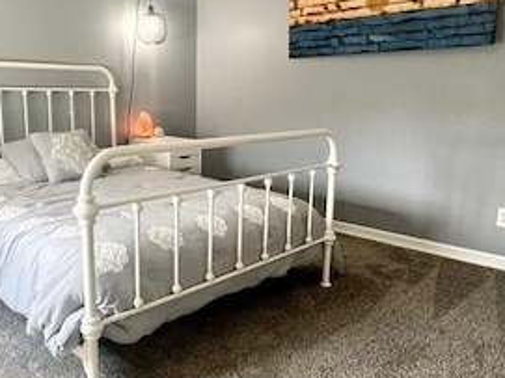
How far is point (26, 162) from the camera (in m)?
2.863
